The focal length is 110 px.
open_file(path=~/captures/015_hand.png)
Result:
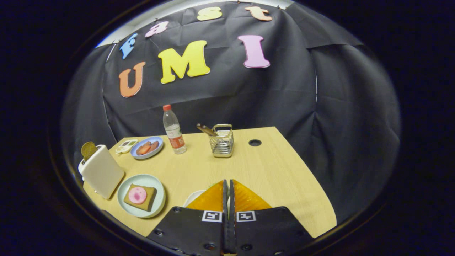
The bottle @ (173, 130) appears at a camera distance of 41cm.
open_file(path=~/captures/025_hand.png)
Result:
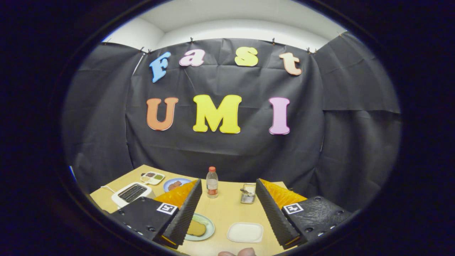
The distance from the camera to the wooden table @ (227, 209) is 43cm.
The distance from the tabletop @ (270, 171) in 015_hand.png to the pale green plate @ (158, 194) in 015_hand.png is 35cm.
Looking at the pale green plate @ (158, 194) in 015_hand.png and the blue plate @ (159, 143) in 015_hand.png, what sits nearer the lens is the pale green plate.
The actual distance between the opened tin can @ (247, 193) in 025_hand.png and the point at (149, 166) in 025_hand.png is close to 94cm.
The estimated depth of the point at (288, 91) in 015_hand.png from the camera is 64cm.
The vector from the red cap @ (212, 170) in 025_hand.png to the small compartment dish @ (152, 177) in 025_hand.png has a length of 50cm.
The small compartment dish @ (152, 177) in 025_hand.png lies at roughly 59cm from the camera.
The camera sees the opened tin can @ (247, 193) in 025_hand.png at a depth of 48cm.
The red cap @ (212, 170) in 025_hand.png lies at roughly 51cm from the camera.
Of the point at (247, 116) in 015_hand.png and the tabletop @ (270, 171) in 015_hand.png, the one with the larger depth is the point at (247, 116) in 015_hand.png.
